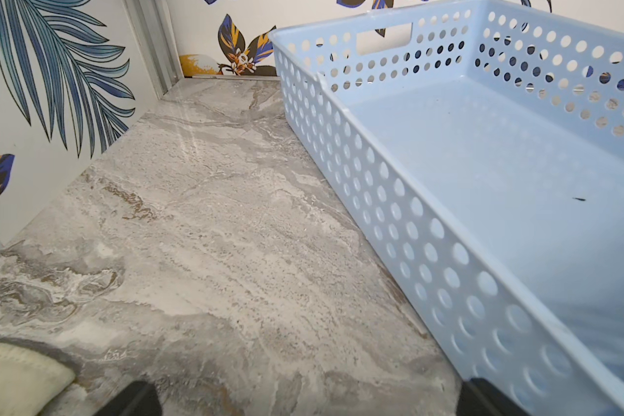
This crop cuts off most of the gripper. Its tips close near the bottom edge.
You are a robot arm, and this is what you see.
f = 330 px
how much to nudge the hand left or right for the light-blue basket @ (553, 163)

21.2 cm right

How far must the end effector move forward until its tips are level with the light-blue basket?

around 21.0 cm

